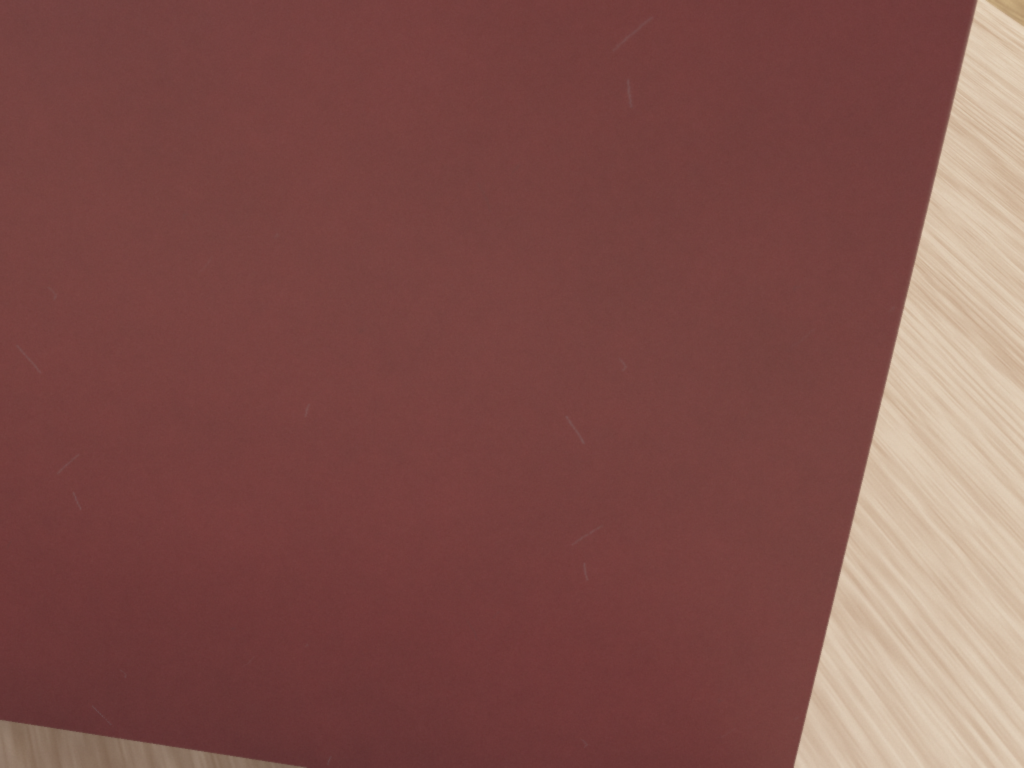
**Which is farther away in this picture, pixel (354,451) or pixel (491,165)? Return JSON.**
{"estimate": "pixel (354,451)"}

**Does the camera see pixel (346,458) from a shorter distance than pixel (123,673)? Return JSON.**
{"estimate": true}

**Compute the depth of pixel (18,687) in camera coordinates. In inches, please. Return JSON.**
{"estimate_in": 9.2}

**Checking: how far is pixel (458,575) from my camera right now in inches? Return JSON.**
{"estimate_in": 8.0}

**What is the distance between the camera and pixel (873,444) in inches? Return JSON.**
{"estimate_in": 11.8}

**Length of the straight line joining pixel (354,451) and pixel (458,575) in inches? Return JSON.**
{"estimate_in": 0.9}

